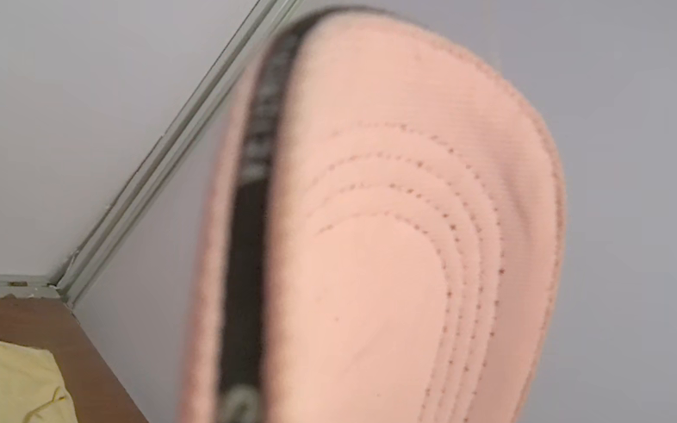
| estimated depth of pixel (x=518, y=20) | 26 in. |
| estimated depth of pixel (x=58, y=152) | 24 in. |
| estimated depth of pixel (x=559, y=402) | 24 in. |
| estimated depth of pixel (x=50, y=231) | 27 in. |
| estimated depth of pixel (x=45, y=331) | 25 in. |
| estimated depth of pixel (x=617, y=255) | 24 in. |
